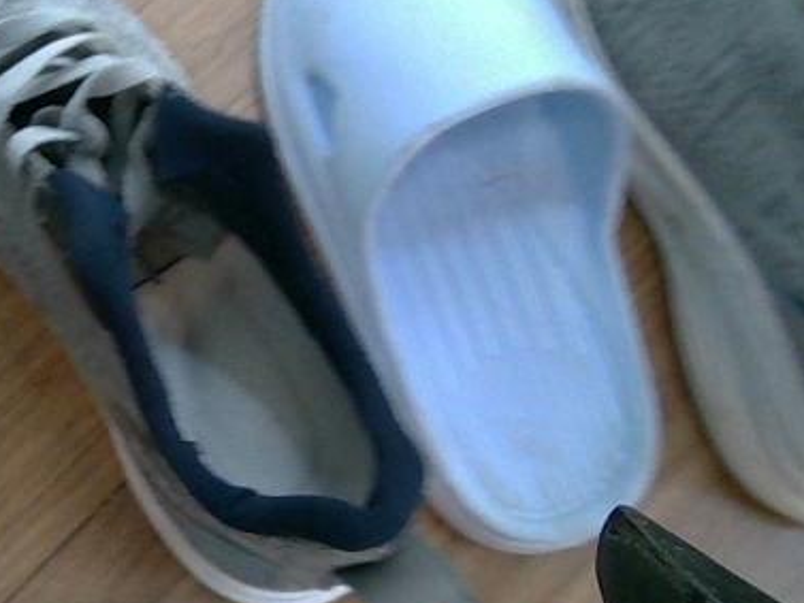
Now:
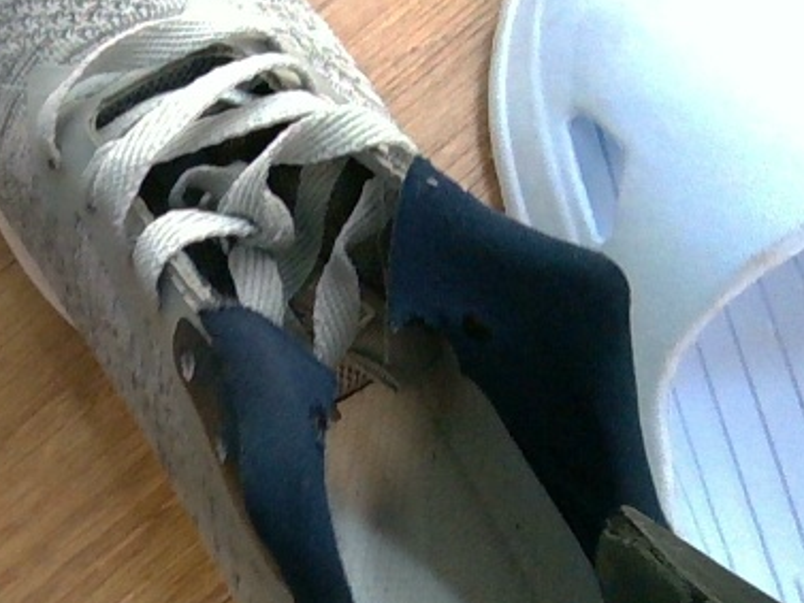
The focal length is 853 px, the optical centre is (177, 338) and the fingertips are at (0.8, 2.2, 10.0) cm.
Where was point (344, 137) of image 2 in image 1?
[130, 75]
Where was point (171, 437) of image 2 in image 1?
[39, 277]
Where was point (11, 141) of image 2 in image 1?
out of view
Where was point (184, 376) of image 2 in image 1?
[41, 221]
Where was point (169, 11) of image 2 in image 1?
[22, 10]
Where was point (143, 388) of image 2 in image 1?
[19, 251]
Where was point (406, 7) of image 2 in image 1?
[200, 7]
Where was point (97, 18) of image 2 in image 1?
out of view
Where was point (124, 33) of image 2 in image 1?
out of view
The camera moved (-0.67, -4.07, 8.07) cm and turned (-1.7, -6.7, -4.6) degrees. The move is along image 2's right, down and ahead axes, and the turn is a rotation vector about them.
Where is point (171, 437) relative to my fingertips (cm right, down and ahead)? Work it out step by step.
In image 1: (39, 277)
Lens distortion: small
Corrected for the turn = (39, 277) rotated by (1.7, 6.7, 4.6) degrees = (146, 246)
Shift in y = 246 - 437 = -191 px
Pixels from centre = 246 - 338 = -92 px
Depth = (focal length * move down - pixels from centre * move ahead) / shift = (853 * (-4.07) - (-92) * 8.07) / (-191) = (-3471.71 - (-742.44)) / (-191) = -2729.27 / (-191) = 14.3 cm
Right of the camera = (x - centre x) * depth / focal length = (171 - 177) * 14.3 / 853 = -0.1 cm
Down from the camera = (y - centre y) * depth / focal length = (437 - 338) * 14.3 / 853 = 1.7 cm
Offset = (right, down, depth) - fingertips = (-0.1, 1.7, 14.3) - (0.8, 2.2, 10.0) = (-0.9, -0.5, 4.3) cm
If I closed now, would that point be between the fingertips? no
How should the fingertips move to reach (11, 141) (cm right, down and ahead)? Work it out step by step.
In image 1: out of view, so can't triangulate
Depth ≈ 17.1 cm
Right of the camera = (x - centre x) * depth / focal length = (11 - 177) * 17.1 / 853 = -3.3 cm
Down from the camera = (y - centre y) * depth / focal length = (141 - 338) * 17.1 / 853 = -3.9 cm
Offset = (right, down, depth) - fingertips = (-3.3, -3.9, 17.1) - (0.8, 2.2, 10.0) = (-4.1, -6.1, 7.1) cm
If I closed now, would that point be between the fingertips? no
